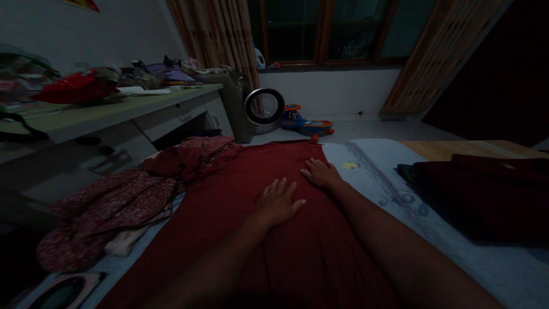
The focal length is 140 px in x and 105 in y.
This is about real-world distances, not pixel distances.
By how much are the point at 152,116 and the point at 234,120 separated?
913mm

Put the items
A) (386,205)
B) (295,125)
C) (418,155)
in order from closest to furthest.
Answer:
(386,205)
(418,155)
(295,125)

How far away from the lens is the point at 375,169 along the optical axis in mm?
454

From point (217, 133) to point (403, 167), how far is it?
884 millimetres

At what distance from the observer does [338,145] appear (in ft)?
2.062

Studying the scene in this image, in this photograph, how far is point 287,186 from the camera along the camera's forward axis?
40.8cm

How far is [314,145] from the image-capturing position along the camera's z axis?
606mm

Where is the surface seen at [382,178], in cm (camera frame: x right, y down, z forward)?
(32.5, 9.4, 42.5)

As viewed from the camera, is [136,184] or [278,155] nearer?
[136,184]

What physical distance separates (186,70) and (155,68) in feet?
1.271

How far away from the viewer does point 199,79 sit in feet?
3.766

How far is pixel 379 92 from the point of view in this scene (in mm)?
1836

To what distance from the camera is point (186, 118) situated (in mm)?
745

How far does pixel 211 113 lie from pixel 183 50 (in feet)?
3.906

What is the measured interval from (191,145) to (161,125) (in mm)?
168

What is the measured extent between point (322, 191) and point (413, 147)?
46.6 centimetres

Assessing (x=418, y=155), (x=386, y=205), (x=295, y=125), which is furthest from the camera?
(x=295, y=125)

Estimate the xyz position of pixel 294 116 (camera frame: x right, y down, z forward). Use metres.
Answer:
(0.264, -0.648, 1.813)

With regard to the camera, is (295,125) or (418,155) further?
(295,125)

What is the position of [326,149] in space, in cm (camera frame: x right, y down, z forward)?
(22.7, -3.1, 61.5)

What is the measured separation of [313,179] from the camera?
41.3 centimetres

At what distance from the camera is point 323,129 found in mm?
1612
